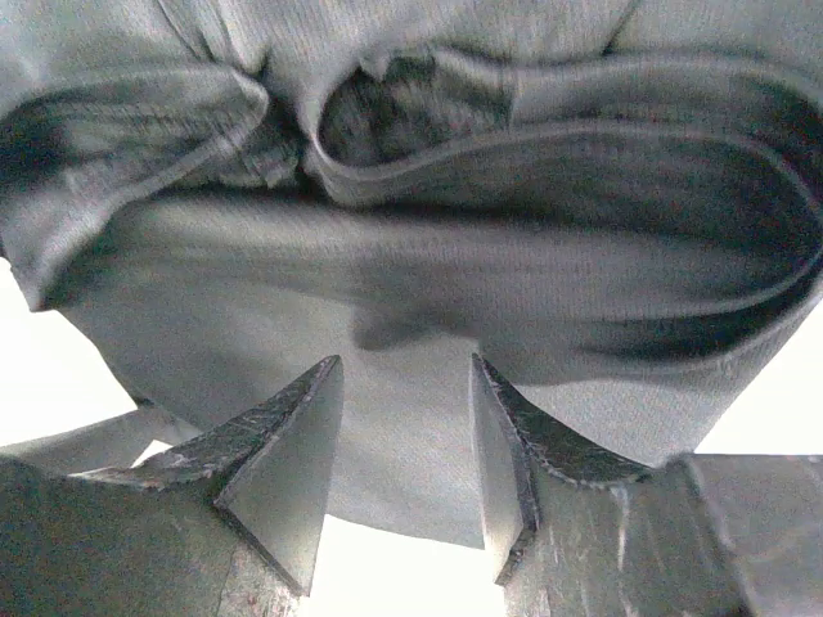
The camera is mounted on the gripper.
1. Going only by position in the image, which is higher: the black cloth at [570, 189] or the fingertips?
The black cloth at [570, 189]
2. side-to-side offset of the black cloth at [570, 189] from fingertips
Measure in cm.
Right: 3.9 cm
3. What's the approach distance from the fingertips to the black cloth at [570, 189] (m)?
0.014 m
